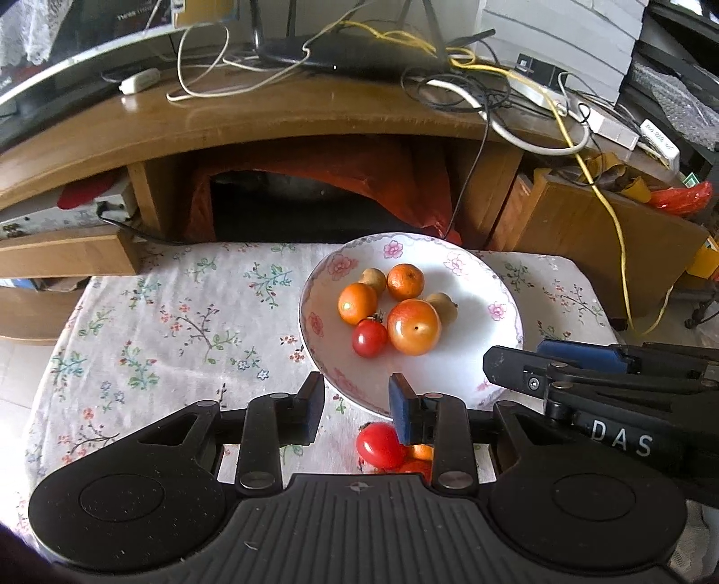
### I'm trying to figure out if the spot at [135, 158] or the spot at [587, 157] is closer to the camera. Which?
The spot at [135, 158] is in front.

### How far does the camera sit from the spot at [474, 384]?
Close to 248 millimetres.

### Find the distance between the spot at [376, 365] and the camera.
Depth: 262 millimetres.

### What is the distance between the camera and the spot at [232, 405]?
236 millimetres.

